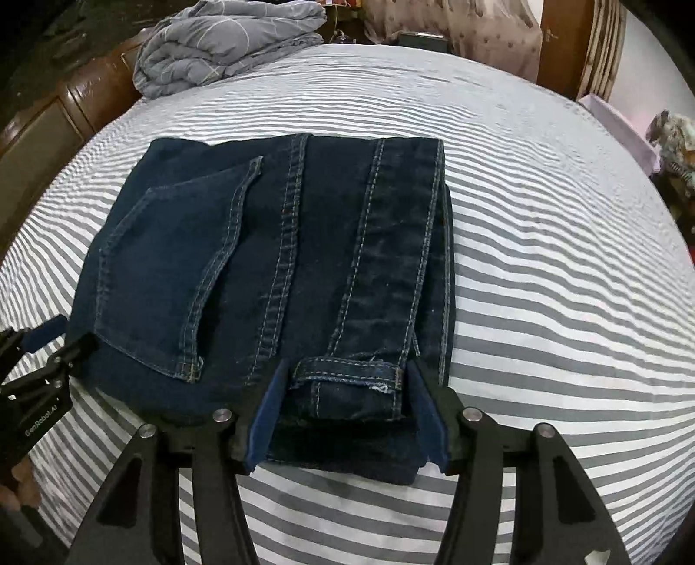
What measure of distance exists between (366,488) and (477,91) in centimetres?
73.5

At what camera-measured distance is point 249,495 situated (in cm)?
12.8

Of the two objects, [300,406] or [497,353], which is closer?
[300,406]

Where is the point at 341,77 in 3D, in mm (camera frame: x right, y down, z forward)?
(-15, -475, 441)

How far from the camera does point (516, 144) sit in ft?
1.018

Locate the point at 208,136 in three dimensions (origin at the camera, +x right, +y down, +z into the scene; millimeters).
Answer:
(-225, -251, 326)

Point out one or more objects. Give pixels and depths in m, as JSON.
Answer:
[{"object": "bed", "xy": [543, 261], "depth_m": 0.200}]

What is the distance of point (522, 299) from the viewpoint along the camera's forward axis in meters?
0.182

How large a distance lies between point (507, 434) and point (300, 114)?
44.1 centimetres

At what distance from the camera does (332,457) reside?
5.12 inches

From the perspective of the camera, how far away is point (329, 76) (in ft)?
1.458

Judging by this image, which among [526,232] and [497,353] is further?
[526,232]

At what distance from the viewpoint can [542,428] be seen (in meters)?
0.060

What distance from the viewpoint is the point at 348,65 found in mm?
501

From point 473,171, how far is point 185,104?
677 millimetres

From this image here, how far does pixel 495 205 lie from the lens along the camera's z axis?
233 millimetres

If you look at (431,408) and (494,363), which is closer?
(431,408)

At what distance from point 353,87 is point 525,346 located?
513mm
